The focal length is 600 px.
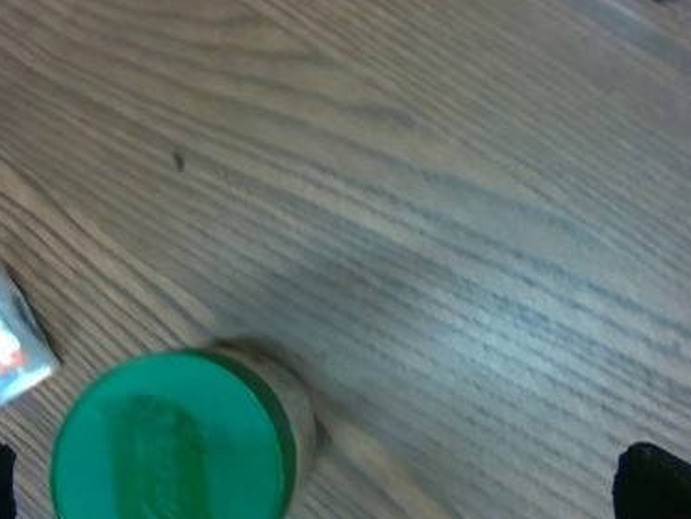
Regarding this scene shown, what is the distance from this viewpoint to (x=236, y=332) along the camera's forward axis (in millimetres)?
250

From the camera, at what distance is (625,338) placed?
24.2 cm

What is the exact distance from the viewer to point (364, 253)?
0.252m

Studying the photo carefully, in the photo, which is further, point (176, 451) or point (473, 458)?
point (473, 458)

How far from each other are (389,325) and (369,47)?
0.404 feet

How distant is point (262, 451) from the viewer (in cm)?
15.9

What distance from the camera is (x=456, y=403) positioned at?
0.241 m

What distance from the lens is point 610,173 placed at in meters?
0.253

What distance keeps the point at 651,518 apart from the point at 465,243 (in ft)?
0.559

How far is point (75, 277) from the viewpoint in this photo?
0.257m

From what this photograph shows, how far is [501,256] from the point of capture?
0.819ft

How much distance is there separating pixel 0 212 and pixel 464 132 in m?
0.208

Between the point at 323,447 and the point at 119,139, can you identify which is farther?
the point at 119,139

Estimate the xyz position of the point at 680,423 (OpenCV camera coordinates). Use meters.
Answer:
(0.130, 0.064, 0.236)

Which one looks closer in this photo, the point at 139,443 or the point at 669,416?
the point at 139,443

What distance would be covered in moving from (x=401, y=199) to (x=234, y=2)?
0.120 metres

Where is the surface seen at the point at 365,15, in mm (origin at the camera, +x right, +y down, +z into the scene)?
(9, -110, 269)
